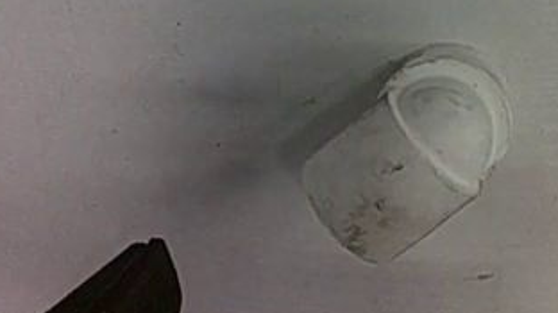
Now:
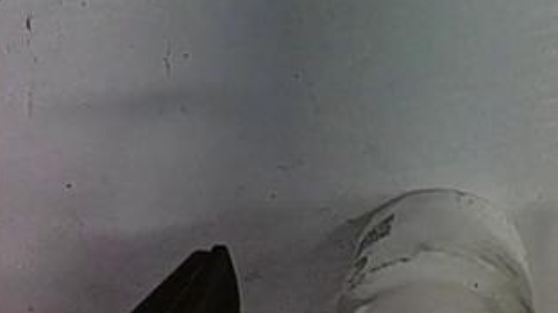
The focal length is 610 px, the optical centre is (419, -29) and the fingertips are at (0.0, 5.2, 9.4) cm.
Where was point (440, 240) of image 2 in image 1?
[455, 57]
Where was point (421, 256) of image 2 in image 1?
[442, 60]
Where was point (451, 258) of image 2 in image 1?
[461, 64]
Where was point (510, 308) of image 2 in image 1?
[496, 104]
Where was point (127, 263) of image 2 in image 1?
[214, 87]
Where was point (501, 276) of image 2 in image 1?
[492, 83]
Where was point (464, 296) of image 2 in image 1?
[467, 86]
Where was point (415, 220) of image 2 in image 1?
[439, 50]
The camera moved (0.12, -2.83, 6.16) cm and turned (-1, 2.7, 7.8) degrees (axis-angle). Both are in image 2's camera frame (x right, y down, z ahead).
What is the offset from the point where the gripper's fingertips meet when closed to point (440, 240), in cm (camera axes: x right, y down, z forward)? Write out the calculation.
Match in image 1: (455, 57)
Lens distortion: too large to triangulate
Estimated depth ≈ 10.5 cm
Right of the camera ≈ 0.4 cm
Down from the camera ≈ 5.0 cm
From the fingertips = (right, down, depth) − fingertips = (0.4, 5.0, 10.5) − (0.0, 5.2, 9.4) = (0.4, -0.2, 1.1) cm
Would closing now pinch that exact spot? maybe
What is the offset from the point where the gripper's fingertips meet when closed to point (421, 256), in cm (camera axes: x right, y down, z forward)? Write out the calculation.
Match in image 1: (442, 60)
Lens distortion: too large to triangulate
Estimated depth ≈ 9.7 cm
Right of the camera ≈ 0.0 cm
Down from the camera ≈ 4.9 cm
From the fingertips = (right, down, depth) − fingertips = (0.0, 4.9, 9.7) − (0.0, 5.2, 9.4) = (0.0, -0.3, 0.3) cm
Would closing now pinch that exact spot? yes
